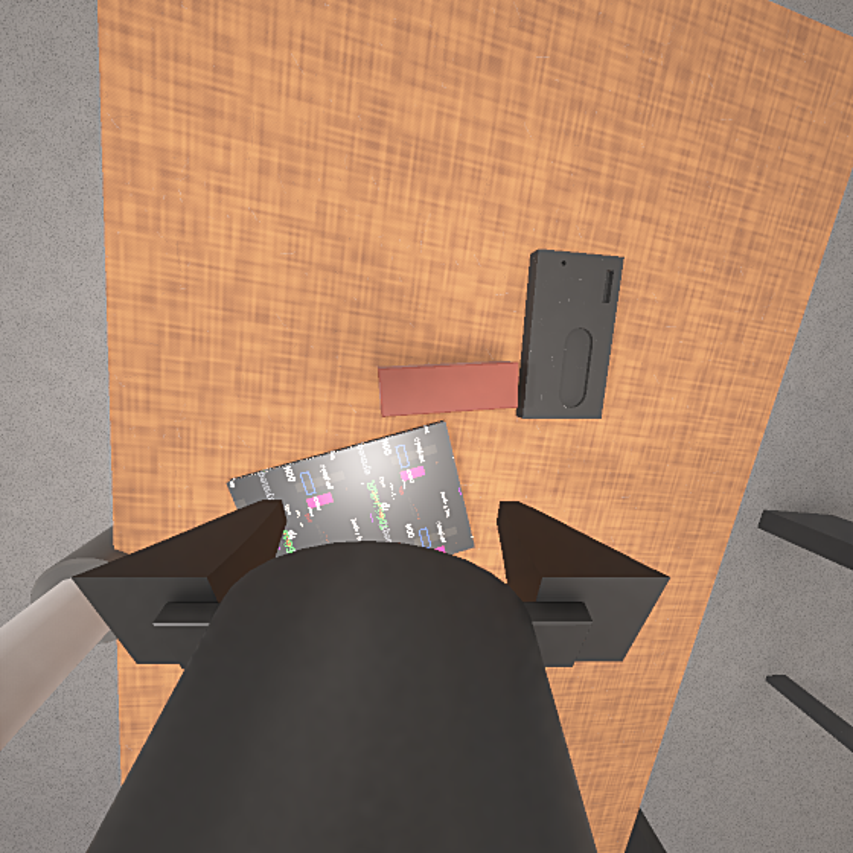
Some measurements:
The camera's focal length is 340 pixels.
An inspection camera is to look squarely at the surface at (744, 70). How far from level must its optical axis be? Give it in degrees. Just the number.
90
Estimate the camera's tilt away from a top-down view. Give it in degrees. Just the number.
15
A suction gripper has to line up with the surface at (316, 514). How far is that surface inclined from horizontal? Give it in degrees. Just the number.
0
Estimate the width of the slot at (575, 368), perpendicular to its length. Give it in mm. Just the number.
30
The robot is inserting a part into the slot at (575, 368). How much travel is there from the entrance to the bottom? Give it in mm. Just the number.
5
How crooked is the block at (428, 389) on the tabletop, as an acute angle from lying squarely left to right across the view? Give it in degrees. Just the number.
2
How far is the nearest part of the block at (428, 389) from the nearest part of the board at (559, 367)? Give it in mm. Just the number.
18
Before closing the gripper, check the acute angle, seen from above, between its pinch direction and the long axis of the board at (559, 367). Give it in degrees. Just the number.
89
